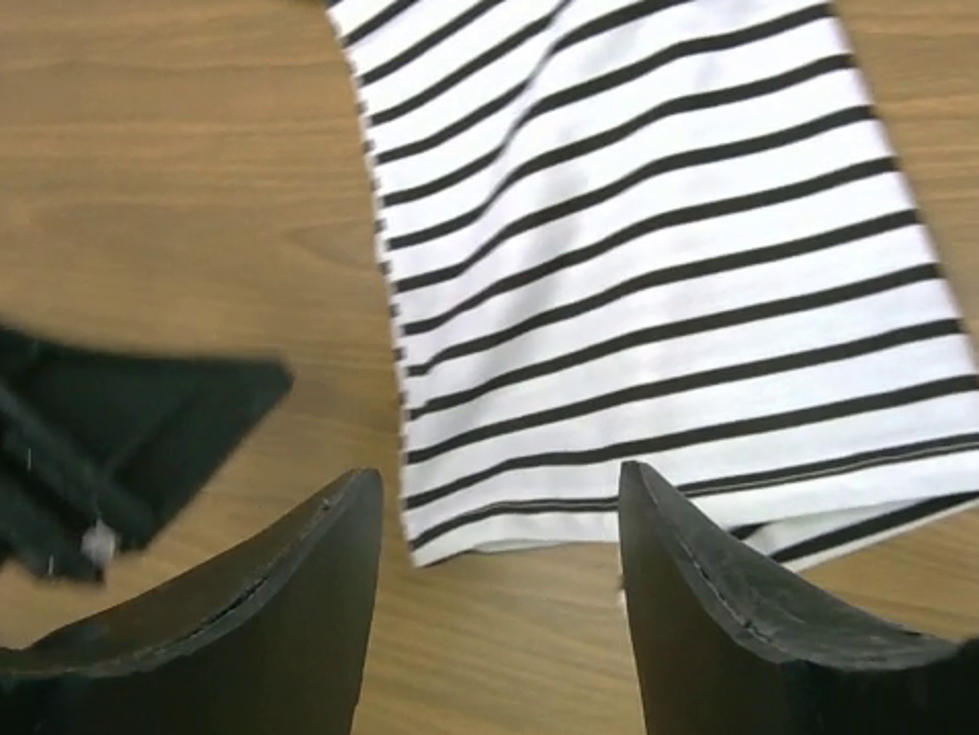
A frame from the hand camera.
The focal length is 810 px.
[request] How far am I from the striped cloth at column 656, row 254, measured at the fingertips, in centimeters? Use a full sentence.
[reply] The straight-line distance between the gripper tips and the striped cloth at column 656, row 254 is 15.0 centimeters.
